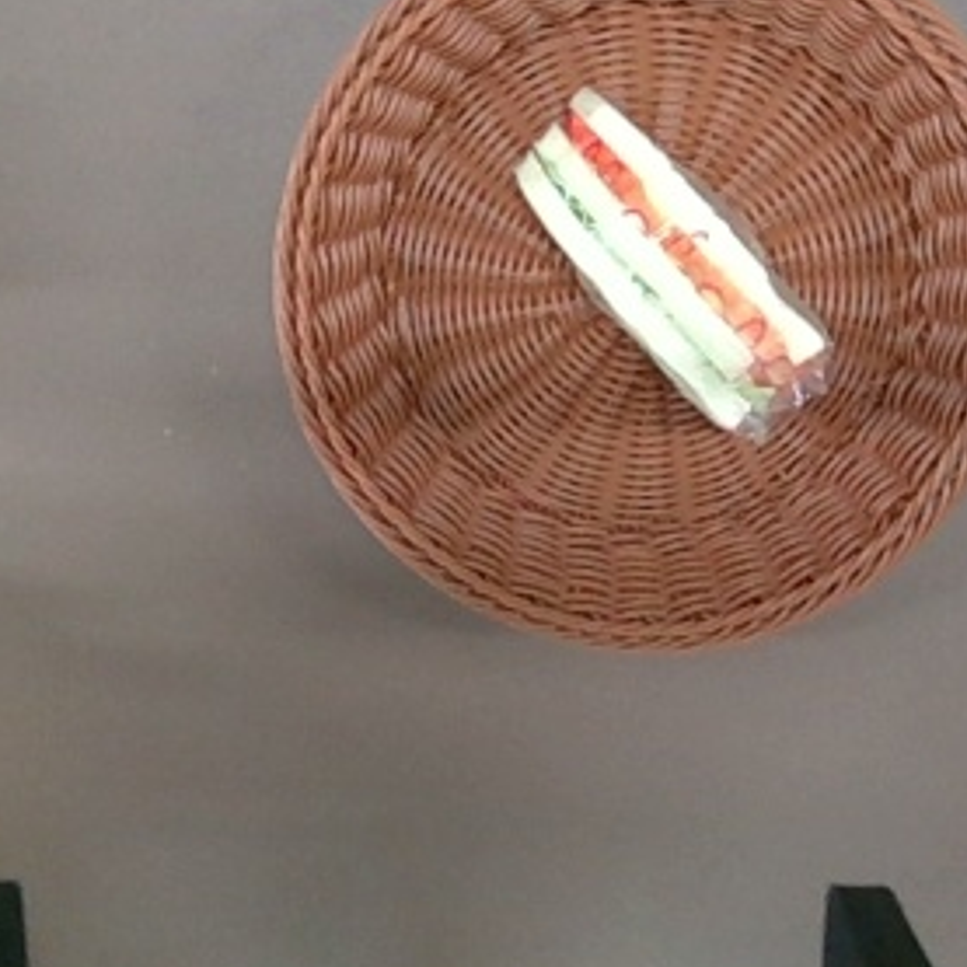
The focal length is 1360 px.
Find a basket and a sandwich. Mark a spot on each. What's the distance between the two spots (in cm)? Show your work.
Basket: at (459, 420), depth ≈ 58.2 cm
Sandwich: at (672, 267), depth ≈ 47.6 cm
Gap across the image ≈ 9.5 cm
Depth gap = 58.2 − 47.6 = 10.6 cm
Straight-line distance = √(gap across the image² + depth gap²) = √(9.5² + 10.6²) = 14.2 cm
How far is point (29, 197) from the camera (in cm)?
57.4
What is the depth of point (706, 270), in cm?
47.2
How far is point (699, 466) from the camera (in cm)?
58.2
